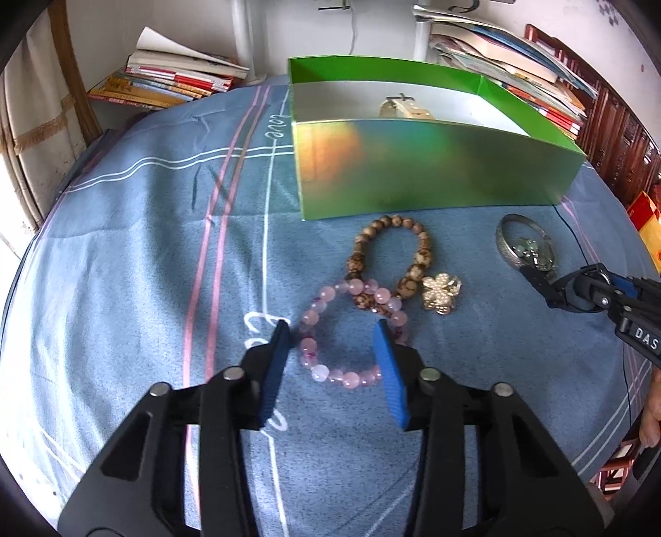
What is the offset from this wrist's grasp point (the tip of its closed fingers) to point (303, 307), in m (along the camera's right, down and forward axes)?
(-0.014, -0.010, 0.005)

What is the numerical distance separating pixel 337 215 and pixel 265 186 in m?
0.07

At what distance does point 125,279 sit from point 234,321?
0.337 feet

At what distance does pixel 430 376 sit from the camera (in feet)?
0.24

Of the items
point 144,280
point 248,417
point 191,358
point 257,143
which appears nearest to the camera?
point 248,417

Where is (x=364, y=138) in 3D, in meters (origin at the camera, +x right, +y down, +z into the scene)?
(0.018, -0.065, 0.120)

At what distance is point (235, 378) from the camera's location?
72mm

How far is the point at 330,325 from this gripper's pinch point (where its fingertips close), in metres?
0.002

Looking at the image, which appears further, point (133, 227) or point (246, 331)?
point (133, 227)

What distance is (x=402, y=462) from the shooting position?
88 mm

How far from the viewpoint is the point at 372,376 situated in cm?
11.4

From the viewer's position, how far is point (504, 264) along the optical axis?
151mm

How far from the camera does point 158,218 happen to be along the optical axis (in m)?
0.17

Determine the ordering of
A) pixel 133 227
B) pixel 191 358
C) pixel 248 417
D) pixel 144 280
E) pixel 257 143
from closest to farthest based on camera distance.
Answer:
pixel 248 417 < pixel 191 358 < pixel 144 280 < pixel 133 227 < pixel 257 143

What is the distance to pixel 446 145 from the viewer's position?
0.418ft

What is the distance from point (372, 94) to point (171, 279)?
0.986ft

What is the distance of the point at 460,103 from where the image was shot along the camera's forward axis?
0.28 m

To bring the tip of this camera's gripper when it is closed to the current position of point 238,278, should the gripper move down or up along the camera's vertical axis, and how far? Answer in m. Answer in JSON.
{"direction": "up", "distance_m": 0.025}

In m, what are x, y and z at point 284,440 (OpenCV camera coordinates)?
(-0.021, 0.083, 0.096)

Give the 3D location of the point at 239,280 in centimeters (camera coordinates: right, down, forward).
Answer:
(-5.4, 1.1, 14.6)

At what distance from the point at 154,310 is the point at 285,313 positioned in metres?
0.09

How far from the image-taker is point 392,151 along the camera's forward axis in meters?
0.13

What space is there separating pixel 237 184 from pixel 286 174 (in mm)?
42

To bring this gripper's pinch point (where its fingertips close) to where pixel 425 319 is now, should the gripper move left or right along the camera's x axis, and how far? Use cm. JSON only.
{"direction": "right", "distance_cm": 5.3}

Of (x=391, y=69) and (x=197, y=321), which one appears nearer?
(x=197, y=321)

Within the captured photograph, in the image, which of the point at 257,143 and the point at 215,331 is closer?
the point at 215,331

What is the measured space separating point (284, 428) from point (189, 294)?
0.314 feet
